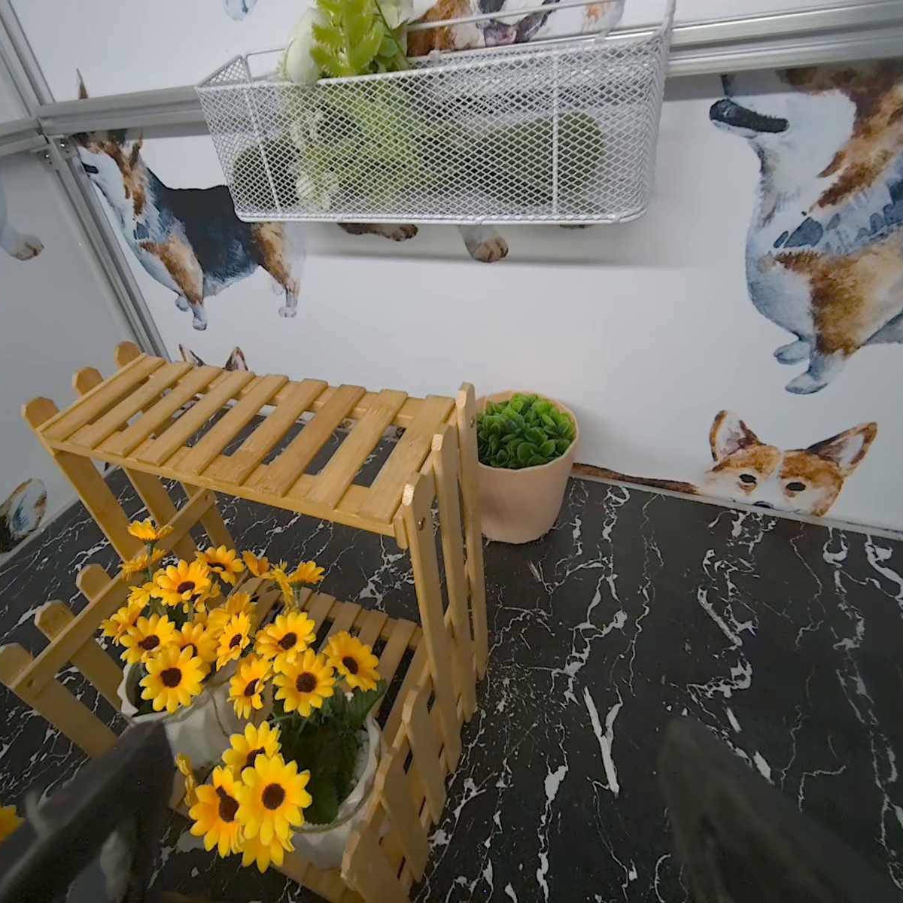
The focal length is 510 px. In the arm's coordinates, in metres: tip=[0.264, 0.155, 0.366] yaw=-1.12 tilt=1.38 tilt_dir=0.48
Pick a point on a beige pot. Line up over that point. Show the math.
Beige pot: pixel (521, 497)
Going straight down, the gripper lands: below the image
Offset right in the image ≈ 0.068 m
Offset up in the image ≈ 0.346 m
Image right, in the arm's axes = (cos(yaw), sin(yaw)) = (cos(-1.12), sin(-1.12)) = (0.436, -0.900)
Image up, in the arm's axes = (-sin(yaw), cos(yaw)) = (0.900, 0.436)
Move = offset right × image right + offset up × image up = 0.068 × (0.436, -0.900) + 0.346 × (0.900, 0.436) = (0.341, 0.090) m
New position = tip + move = (0.264, 0.155) + (0.341, 0.090) = (0.605, 0.245) m
Length of the move = √(0.341² + 0.090²) = 0.353 m
Lined up to begin with (within 0.02 m)? 0.353 ≥ 0.02, so no
